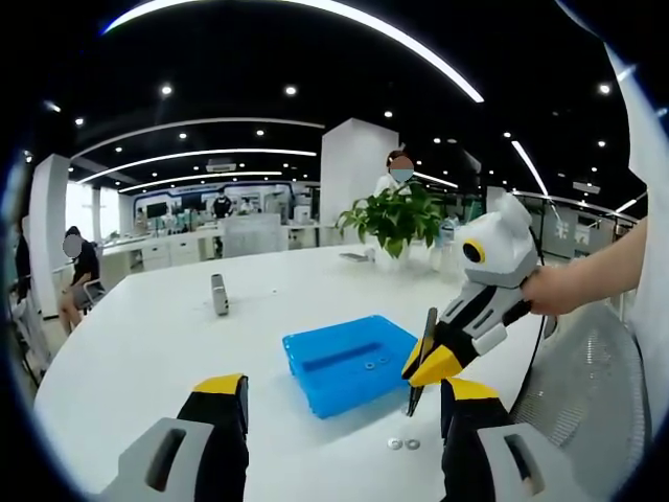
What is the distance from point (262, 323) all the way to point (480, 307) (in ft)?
1.29

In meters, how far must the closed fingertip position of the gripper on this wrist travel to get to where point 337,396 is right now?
0.12

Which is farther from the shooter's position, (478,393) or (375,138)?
(375,138)

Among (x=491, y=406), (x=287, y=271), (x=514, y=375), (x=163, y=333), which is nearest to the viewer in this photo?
(x=491, y=406)

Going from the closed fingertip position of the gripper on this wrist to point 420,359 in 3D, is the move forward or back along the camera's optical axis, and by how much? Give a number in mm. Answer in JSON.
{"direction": "forward", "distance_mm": 72}

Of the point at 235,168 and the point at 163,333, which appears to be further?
the point at 235,168

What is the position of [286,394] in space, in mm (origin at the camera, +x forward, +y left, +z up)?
(249, 78, -161)

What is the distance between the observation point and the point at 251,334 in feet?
1.26

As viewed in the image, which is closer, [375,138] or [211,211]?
[375,138]

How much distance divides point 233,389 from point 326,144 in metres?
3.90

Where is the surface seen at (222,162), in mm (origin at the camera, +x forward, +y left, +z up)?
(4127, 2932, 2565)

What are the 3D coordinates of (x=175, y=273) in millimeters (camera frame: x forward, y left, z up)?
(738, 737, -8)

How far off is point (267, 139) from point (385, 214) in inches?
173.09

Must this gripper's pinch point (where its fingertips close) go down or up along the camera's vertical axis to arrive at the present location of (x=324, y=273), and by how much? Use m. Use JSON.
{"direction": "up", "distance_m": 0.052}

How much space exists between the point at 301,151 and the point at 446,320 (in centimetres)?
502.6

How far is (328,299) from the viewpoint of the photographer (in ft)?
1.83

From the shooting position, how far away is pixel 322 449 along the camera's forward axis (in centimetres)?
17.3

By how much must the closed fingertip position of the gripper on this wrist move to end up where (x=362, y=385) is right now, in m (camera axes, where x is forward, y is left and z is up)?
(0.106, -0.014, -0.068)

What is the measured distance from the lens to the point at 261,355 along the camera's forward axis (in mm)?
327

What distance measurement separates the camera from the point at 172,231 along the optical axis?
3880mm

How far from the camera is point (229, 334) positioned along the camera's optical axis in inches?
14.76

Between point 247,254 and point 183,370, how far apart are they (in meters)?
1.46

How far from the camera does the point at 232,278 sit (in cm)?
69.7

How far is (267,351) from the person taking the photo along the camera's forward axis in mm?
336

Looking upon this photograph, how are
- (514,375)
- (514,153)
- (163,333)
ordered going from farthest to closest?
(514,153), (163,333), (514,375)

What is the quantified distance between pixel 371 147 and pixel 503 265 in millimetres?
3257

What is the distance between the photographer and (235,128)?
302.7 cm
